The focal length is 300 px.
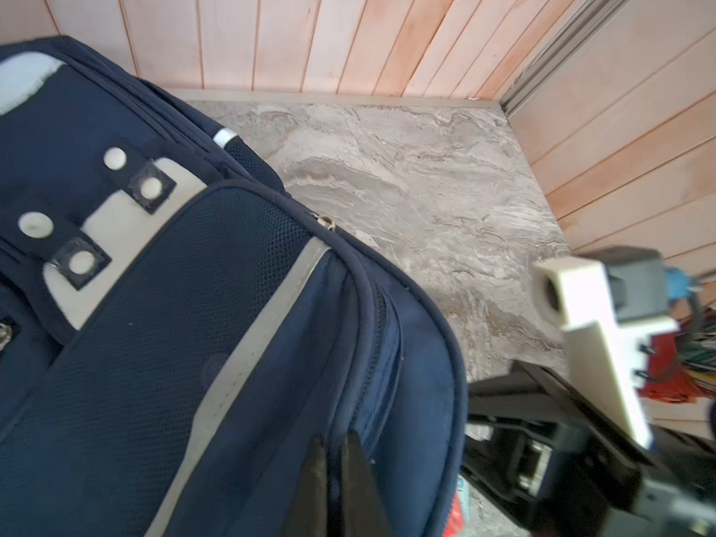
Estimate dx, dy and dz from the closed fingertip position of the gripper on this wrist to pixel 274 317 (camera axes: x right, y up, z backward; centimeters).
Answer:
(-3.3, 3.1, -5.1)

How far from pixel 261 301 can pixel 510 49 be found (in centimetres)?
66.8

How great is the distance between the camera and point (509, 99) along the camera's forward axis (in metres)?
0.693

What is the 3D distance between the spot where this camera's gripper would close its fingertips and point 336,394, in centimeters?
1.6

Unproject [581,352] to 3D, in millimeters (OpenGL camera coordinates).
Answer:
(118, -42, -170)

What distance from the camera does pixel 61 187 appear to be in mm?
193

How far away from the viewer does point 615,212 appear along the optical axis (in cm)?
60.2

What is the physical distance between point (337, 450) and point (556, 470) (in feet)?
0.463

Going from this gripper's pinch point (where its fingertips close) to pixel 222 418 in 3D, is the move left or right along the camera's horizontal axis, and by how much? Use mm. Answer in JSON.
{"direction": "left", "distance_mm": 55}

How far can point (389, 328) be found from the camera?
0.115 metres

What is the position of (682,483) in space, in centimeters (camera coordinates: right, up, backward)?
(15.3, -9.5, -15.4)

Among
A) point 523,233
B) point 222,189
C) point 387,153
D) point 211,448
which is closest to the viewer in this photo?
point 211,448

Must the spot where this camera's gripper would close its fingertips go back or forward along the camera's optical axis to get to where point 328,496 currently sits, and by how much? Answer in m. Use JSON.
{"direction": "back", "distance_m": 0.021}

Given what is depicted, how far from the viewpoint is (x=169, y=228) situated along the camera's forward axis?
18.0 cm

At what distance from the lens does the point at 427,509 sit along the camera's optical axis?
0.327ft

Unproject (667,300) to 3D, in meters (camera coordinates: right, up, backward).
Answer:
(0.144, -0.014, -0.153)

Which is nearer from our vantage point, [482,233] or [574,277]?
[574,277]

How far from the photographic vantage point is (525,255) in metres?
0.540

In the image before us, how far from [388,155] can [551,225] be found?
344mm

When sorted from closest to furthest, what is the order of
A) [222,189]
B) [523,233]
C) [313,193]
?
[222,189] < [313,193] < [523,233]

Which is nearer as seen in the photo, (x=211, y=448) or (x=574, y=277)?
(x=211, y=448)

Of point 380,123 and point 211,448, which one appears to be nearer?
point 211,448

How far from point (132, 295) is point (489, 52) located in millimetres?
667

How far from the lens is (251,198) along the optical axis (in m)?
0.177

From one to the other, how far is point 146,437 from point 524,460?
198mm

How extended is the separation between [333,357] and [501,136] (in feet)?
2.152

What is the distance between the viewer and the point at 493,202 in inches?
21.73
